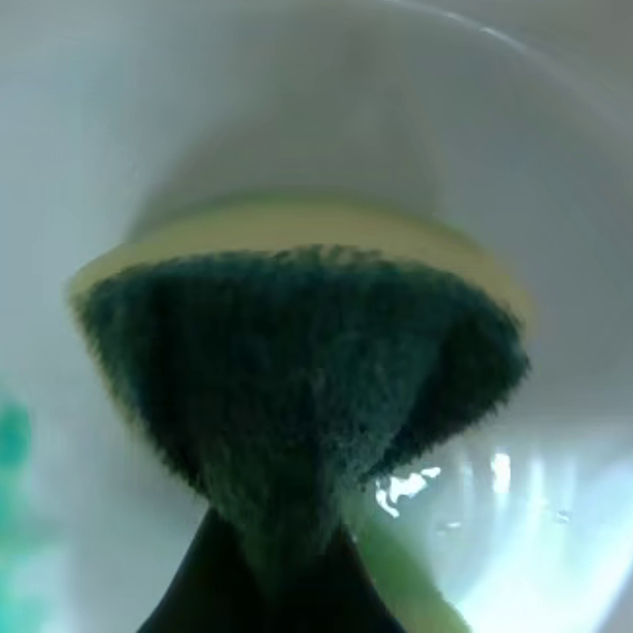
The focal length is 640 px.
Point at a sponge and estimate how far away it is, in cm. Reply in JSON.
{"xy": [300, 324], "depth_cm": 9.0}
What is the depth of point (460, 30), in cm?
8.9
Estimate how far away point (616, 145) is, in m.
0.099
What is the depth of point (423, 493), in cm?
10.8
